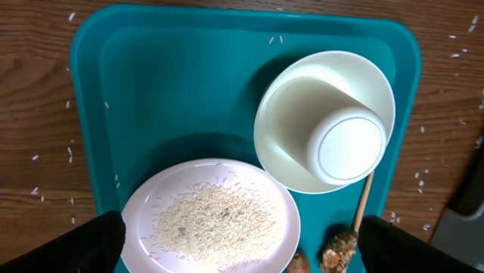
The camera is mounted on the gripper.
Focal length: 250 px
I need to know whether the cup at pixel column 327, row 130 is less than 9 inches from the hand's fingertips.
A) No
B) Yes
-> B)
